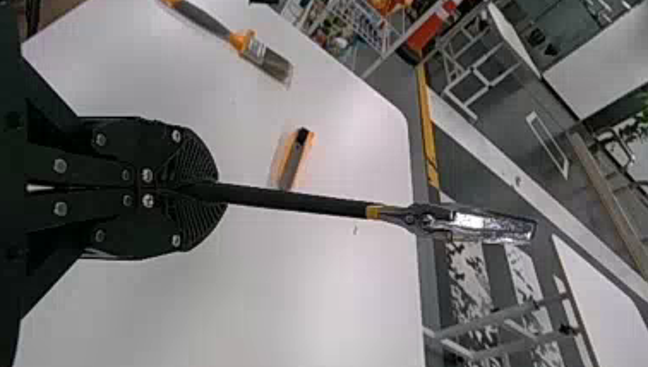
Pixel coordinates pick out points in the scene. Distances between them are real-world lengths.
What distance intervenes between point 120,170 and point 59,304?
0.221 meters

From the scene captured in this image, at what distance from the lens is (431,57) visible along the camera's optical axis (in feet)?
12.707

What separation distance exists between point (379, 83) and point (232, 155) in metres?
2.435

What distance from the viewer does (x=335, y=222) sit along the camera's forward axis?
0.553 m

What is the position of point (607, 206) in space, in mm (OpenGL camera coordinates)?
(4515, -368, -5704)

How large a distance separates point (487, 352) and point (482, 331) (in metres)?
0.388

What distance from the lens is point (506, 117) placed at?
15.299ft

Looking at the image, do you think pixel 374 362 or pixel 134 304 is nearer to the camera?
pixel 134 304

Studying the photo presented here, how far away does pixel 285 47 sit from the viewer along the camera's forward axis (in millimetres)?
721

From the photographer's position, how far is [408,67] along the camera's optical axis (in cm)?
334.1

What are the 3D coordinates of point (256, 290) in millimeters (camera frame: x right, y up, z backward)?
(-74, -118, -414)

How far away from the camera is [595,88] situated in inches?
260.35

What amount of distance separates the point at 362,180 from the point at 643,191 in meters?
7.931

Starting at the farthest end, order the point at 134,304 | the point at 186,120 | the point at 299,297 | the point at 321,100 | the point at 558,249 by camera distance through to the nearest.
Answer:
the point at 558,249
the point at 321,100
the point at 186,120
the point at 299,297
the point at 134,304

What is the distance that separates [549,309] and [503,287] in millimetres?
618

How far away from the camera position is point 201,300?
14.60 inches

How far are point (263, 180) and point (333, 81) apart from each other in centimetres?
35.1

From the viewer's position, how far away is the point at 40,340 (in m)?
0.281

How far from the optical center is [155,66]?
492 millimetres

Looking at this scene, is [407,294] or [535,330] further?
[535,330]

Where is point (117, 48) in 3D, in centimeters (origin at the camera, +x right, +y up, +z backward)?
(-25.6, 16.7, -46.9)

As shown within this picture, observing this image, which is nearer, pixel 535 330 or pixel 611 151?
pixel 535 330

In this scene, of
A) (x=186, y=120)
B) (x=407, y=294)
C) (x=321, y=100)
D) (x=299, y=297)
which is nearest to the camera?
(x=299, y=297)
